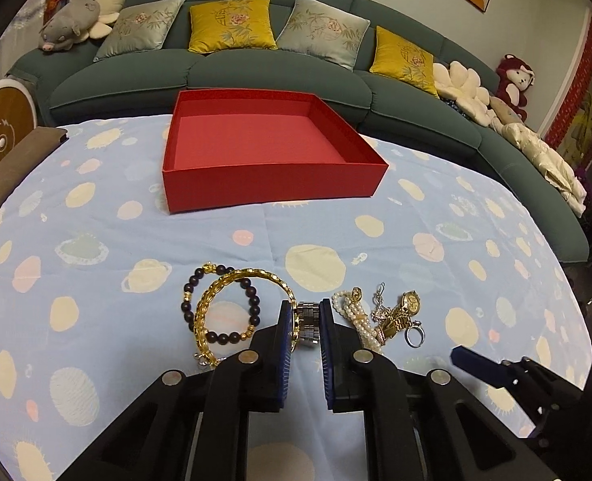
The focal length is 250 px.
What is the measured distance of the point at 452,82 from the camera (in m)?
1.120

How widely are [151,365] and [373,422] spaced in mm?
151

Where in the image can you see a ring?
(415, 337)

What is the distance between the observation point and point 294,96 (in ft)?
1.289

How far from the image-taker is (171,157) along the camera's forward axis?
0.254 meters

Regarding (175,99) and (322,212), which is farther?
(175,99)

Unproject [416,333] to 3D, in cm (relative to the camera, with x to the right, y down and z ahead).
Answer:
(10.5, 8.2, 19.2)

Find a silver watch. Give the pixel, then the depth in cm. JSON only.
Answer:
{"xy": [308, 326], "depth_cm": 12.2}

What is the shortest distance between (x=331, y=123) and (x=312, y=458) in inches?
16.32

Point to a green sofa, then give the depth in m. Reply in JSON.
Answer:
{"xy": [265, 68], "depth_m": 0.752}

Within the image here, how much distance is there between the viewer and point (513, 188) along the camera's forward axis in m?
0.783

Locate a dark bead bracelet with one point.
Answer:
(186, 304)

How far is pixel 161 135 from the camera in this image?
310 millimetres

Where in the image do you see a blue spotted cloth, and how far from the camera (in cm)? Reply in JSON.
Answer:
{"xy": [104, 226], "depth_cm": 19.4}

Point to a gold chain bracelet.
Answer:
(239,274)

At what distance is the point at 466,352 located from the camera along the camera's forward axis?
14.7 cm

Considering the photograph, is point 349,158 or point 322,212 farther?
point 349,158

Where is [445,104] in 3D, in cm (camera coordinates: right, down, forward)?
(76.1, -71.3, 99.4)

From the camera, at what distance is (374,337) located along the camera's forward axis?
17.0 cm

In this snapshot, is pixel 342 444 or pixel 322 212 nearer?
pixel 342 444

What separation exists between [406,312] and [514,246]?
341 mm

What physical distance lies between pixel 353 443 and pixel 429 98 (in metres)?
1.326

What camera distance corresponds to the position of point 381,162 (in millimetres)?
276
